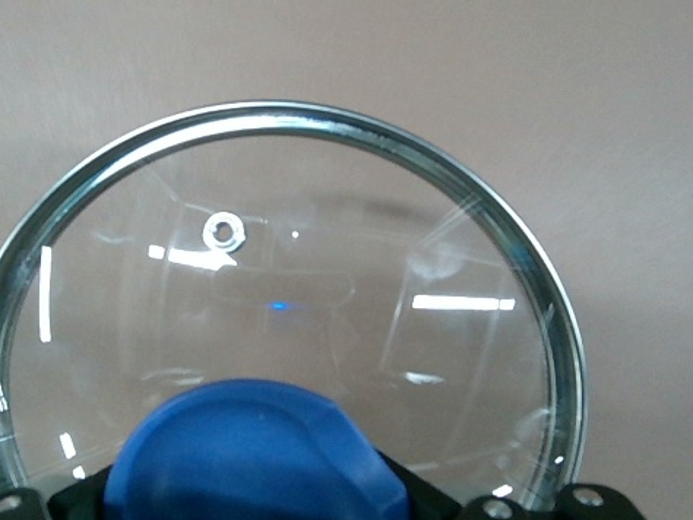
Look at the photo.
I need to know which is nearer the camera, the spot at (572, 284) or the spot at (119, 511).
spot at (119, 511)
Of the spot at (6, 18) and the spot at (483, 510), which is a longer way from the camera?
spot at (6, 18)
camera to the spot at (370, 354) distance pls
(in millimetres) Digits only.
269
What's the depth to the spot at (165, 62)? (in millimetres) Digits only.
263
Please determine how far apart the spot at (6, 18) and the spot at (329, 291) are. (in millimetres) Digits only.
200
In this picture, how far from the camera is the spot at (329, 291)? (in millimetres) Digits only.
265
